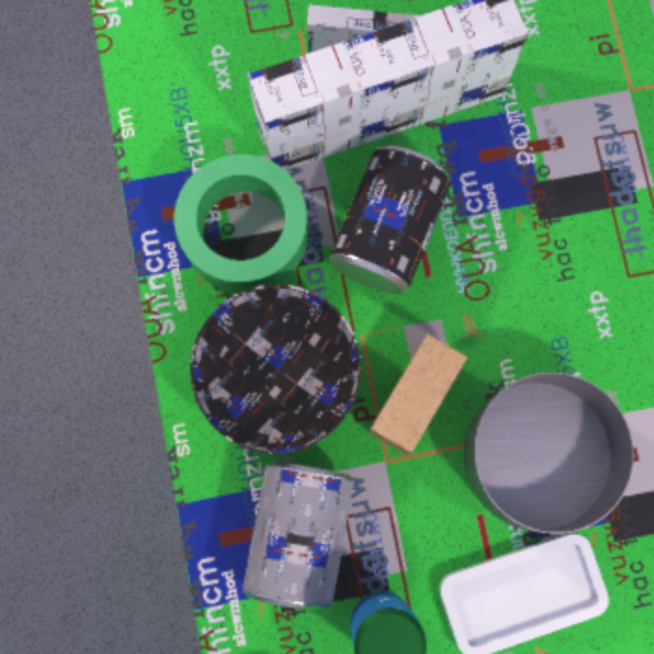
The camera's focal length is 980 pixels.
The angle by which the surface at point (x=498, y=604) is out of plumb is 90 deg.
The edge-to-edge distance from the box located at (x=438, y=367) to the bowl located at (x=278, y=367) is 2.3 centimeters.
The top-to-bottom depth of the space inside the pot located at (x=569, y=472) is 6.6 centimeters.
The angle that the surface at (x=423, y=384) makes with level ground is 0 deg.
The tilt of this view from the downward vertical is 10 deg.
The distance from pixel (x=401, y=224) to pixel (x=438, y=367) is 12.4 centimeters.
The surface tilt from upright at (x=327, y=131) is 0 deg.
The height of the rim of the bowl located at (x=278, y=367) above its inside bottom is 5.4 centimeters.
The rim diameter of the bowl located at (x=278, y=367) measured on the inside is 13.7 centimeters.
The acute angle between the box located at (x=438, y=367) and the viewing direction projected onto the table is 33 deg.
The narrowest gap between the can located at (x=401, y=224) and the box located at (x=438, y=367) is 4.3 centimeters.
